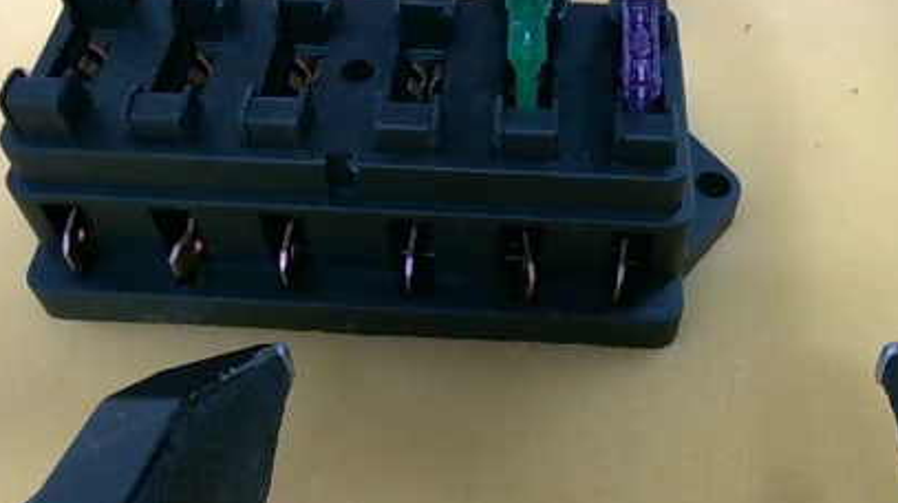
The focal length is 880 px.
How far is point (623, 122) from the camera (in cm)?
10.7
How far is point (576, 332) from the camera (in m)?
0.122
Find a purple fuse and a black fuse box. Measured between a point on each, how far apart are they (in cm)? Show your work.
Purple fuse: pixel (640, 69), depth ≈ 11.0 cm
Black fuse box: pixel (301, 153), depth ≈ 11.0 cm
Difference across the image ≈ 4.4 cm
Depth difference = 11.0 - 11.0 = 0.0 cm
Straight-line distance = √(difference across the image² + depth difference²) = √(4.4² + 0.0²) = 4.4 cm
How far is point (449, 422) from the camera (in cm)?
11.9
